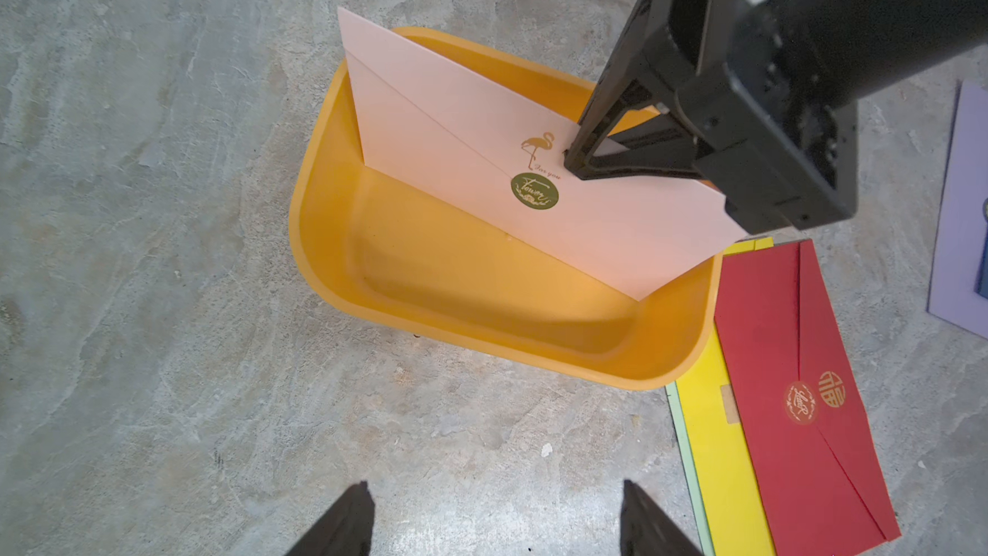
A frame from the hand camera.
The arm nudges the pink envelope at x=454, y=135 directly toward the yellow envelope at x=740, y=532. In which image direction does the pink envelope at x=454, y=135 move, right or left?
right
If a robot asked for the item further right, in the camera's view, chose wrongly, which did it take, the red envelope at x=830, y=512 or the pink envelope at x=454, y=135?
the pink envelope
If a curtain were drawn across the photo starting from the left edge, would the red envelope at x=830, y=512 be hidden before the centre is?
no
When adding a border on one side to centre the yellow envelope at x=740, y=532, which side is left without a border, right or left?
left
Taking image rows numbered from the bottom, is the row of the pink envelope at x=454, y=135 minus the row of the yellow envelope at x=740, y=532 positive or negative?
positive
